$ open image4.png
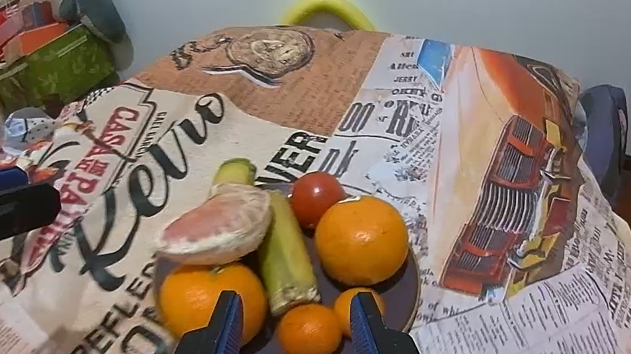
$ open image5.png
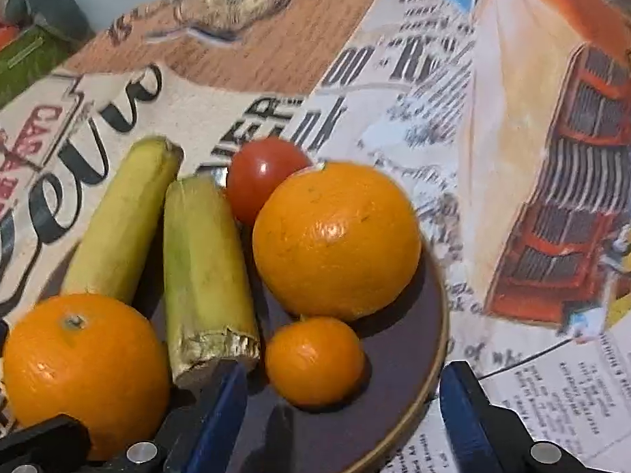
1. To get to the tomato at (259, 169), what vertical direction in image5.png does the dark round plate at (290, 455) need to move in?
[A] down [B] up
[B] up
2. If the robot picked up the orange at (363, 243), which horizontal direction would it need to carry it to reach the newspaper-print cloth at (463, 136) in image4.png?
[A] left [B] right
[B] right
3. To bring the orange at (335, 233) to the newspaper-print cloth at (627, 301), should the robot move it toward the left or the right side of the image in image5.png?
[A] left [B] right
[B] right
